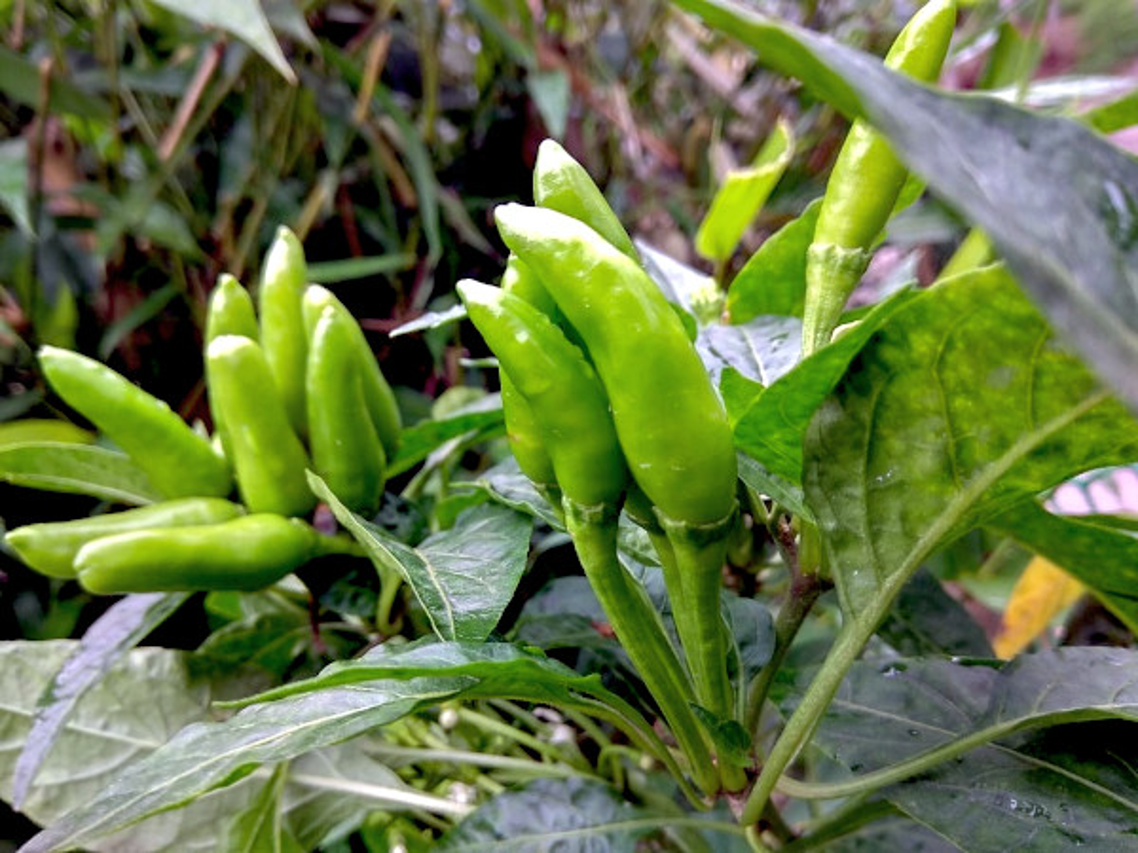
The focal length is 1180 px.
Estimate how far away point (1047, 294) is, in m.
0.077
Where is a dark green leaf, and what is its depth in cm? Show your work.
Position in the image: (949, 431)
Edge pixels: (827, 541), (1051, 340)
Span in pixels = √((1051 − 827)² + (541 − 340)²) = 301 px
True span ≈ 2.9 cm
Distance = focal length × true span ÷ span in pixels = 1180 × 2.9 ÷ 301 = 11.4 cm
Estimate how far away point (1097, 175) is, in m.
0.087
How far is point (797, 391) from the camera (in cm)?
12.1
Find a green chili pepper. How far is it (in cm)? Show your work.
Position in the image: (651, 416)
Edge pixels: (566, 217), (736, 780)
Span in pixels = √((736 − 566)² + (780 − 217)²) = 588 px
True span ≈ 5.6 cm
Distance = focal length × true span ÷ span in pixels = 1180 × 5.6 ÷ 588 = 11.2 cm
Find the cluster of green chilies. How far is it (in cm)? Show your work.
Position in the image: (619, 431)
Edge pixels: (539, 152), (733, 789)
Span in pixels = √((733 − 539)² + (789 − 152)²) = 666 px
True span ≈ 6.6 cm
Distance = focal length × true span ÷ span in pixels = 1180 × 6.6 ÷ 666 = 11.7 cm
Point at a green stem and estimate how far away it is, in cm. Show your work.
Position in the image: (640, 632)
Edge pixels: (568, 499), (715, 787)
Span in pixels = √((715 − 568)² + (787 − 499)²) = 323 px
True span ≈ 3.7 cm
Distance = focal length × true span ÷ span in pixels = 1180 × 3.7 ÷ 323 = 13.5 cm
